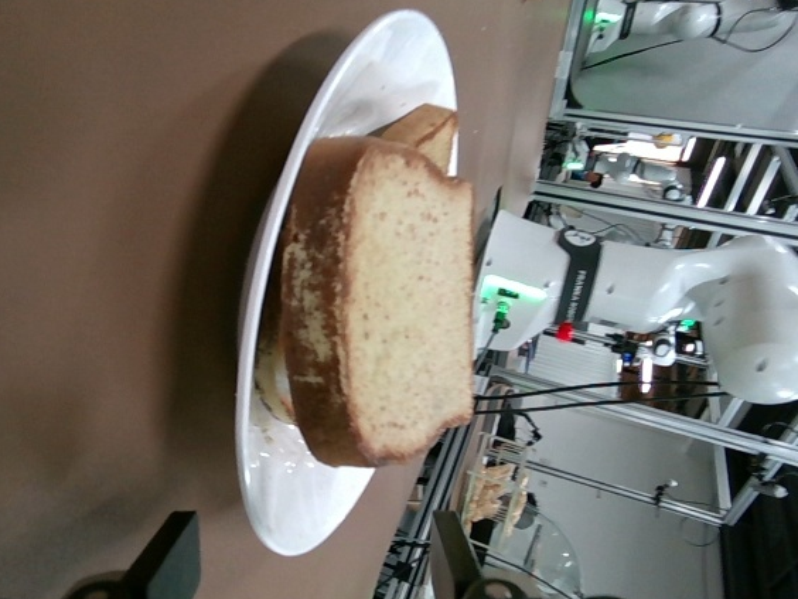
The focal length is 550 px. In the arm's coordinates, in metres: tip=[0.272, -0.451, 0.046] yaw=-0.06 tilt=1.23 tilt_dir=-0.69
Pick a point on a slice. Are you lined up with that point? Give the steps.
Slice: at (375, 326)
Where the gripper would land if lowered straight down: (253, 509)
Gap right in the image ≈ 0.040 m
Gap up in the image ≈ 0.051 m
Image right, in the arm's axes = (cos(yaw), sin(yaw)) = (cos(-0.06), sin(-0.06)) = (0.998, -0.060)
Image up, in the arm's axes = (-sin(yaw), cos(yaw)) = (0.060, 0.998)
Move = gap right · image right + gap up · image up = 0.040 · (0.998, -0.060) + 0.051 · (0.060, 0.998) = (0.043, 0.048) m
Target = tip + move = (0.272, -0.451) + (0.043, 0.048) = (0.315, -0.403) m
Length of the move = √(0.043² + 0.048²) = 0.064 m
Lined up (within 0.02 m)? 0.064 ≥ 0.02, so no
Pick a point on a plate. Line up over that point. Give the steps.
Plate: at (394, 68)
Where the gripper would land if lowered straight down: (253, 509)
Gap right in the image ≈ 0.133 m
Gap up in the image ≈ 0.098 m
Image right, in the arm's axes = (cos(yaw), sin(yaw)) = (cos(-0.06), sin(-0.06)) = (0.998, -0.060)
Image up, in the arm's axes = (-sin(yaw), cos(yaw)) = (0.060, 0.998)
Move = gap right · image right + gap up · image up = 0.133 · (0.998, -0.060) + 0.098 · (0.060, 0.998) = (0.139, 0.090) m
Target = tip + move = (0.272, -0.451) + (0.139, 0.090) = (0.411, -0.361) m
Length of the move = √(0.139² + 0.090²) = 0.166 m
Lined up before the move (within 0.02 m)? 0.166 ≥ 0.02, so no
